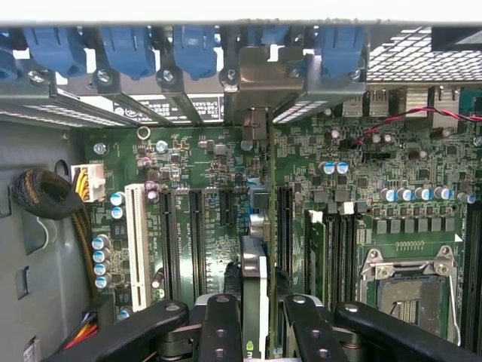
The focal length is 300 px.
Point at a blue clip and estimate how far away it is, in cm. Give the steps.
Location: (195, 50)
Edges: (173, 52), (215, 52)
Size in pixels = 215 − 173 = 42 px
Actual size ≈ 1.2 cm
Depth = focal length × actual size ÷ size in pixels = 300 × 1.2 ÷ 42 = 8.6 cm
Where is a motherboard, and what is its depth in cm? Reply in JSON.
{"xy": [198, 170], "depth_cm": 20.7}
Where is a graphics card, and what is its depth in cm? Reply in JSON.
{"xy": [254, 272], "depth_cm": 13.5}
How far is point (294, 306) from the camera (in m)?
0.10
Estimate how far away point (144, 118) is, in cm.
17.2
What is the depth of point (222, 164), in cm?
20.7
